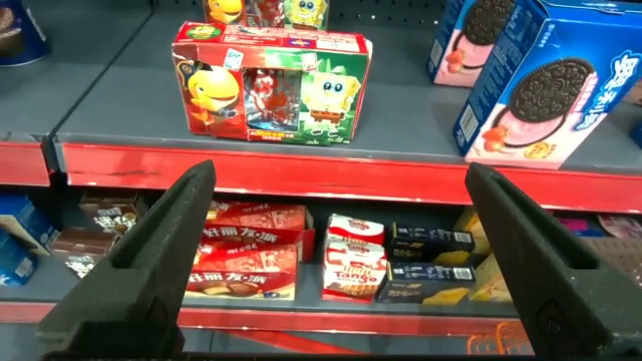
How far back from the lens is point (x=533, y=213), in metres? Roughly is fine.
Around 0.09 m.
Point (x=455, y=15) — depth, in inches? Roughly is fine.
Around 15 in.
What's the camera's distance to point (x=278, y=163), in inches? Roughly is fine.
Around 13 in.
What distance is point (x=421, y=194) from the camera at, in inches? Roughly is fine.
Around 14 in.
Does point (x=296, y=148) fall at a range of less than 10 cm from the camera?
No.
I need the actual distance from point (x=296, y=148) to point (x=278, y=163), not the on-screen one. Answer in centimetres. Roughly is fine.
Around 2 cm.
